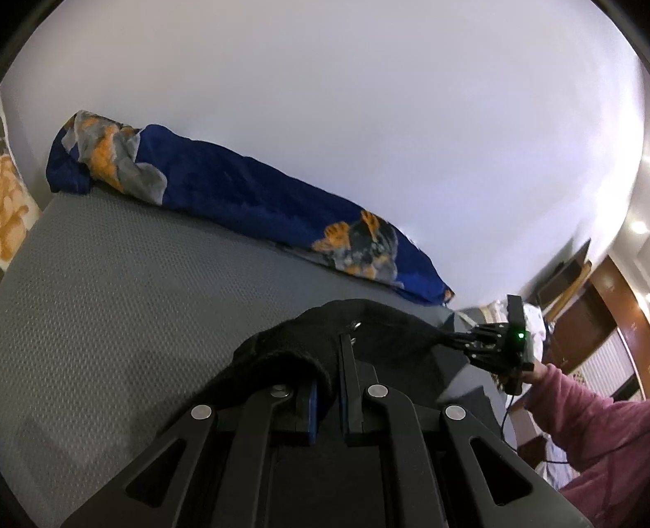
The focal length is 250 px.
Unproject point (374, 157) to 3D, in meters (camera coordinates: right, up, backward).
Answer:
(0.094, 0.204, -0.449)

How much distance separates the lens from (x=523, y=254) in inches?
35.44

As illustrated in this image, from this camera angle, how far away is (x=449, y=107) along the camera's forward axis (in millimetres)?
390

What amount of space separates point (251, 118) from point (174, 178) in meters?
0.157

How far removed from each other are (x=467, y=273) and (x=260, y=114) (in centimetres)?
88.9

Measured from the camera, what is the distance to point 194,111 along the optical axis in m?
0.288

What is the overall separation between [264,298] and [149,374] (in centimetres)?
18.0

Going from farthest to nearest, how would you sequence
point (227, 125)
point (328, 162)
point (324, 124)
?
point (328, 162)
point (324, 124)
point (227, 125)

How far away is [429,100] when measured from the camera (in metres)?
0.375

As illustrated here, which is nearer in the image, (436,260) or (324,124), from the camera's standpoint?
(324,124)

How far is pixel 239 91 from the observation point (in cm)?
29.4

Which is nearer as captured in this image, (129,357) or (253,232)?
(129,357)

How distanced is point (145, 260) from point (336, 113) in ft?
1.165

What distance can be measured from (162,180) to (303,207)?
0.203 m

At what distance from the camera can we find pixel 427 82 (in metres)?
0.347

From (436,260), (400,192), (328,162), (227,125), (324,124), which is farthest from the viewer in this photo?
(436,260)

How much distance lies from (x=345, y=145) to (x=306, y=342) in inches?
15.87

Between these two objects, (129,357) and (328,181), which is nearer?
(129,357)

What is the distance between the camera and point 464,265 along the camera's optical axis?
0.829m

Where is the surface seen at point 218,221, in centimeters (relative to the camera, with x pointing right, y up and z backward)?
(-14.7, 5.9, -32.8)

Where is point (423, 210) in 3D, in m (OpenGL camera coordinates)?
(0.240, 0.134, -0.579)

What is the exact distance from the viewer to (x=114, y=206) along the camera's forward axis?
231 millimetres

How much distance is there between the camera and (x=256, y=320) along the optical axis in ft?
0.931
